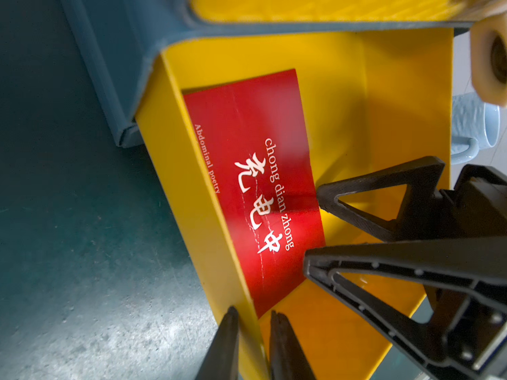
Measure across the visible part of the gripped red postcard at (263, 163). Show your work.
True size ~ 13.2 cm
Endpoints: (239, 82), (300, 282)
Size in pixels = sqrt((300 - 239)**2 + (282 - 82)**2) = 209 px
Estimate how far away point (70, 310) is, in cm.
14.8
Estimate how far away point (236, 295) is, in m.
0.088
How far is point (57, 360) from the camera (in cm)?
14.6
